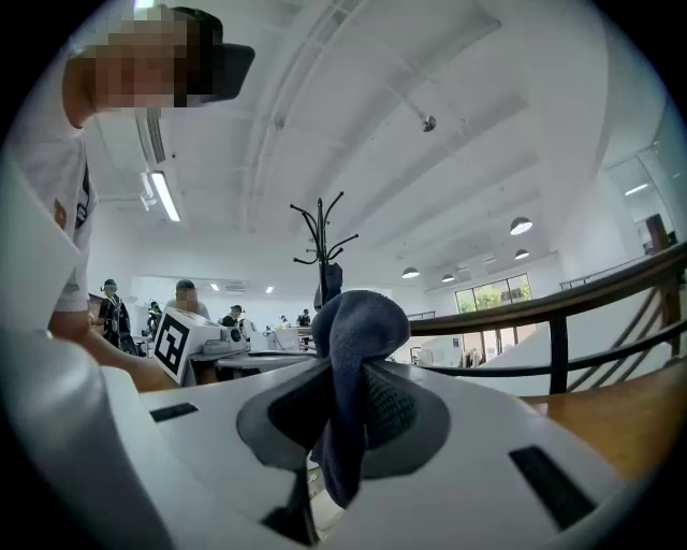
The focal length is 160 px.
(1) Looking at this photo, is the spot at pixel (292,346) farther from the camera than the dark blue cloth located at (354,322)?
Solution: Yes
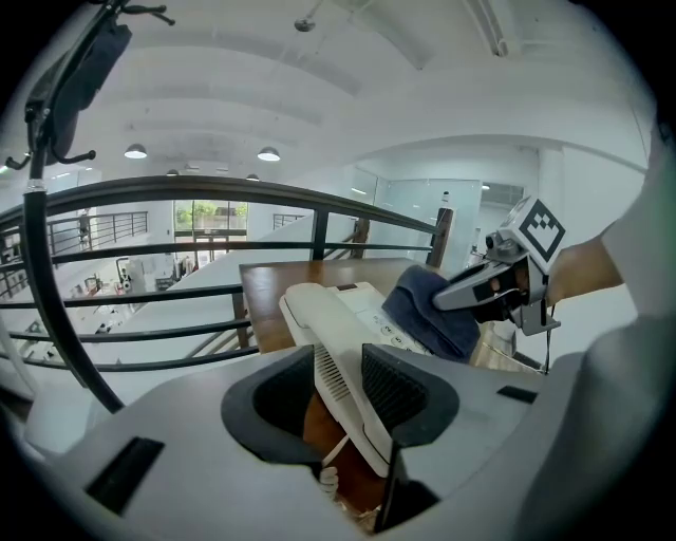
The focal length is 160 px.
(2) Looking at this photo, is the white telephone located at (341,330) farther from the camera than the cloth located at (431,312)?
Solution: No
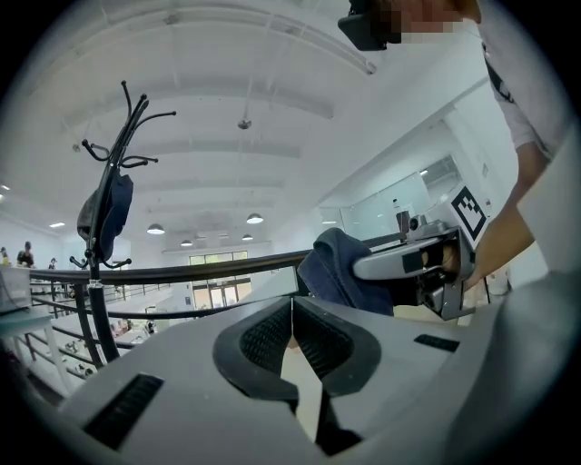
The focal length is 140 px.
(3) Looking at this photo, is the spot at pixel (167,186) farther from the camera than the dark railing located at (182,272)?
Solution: Yes
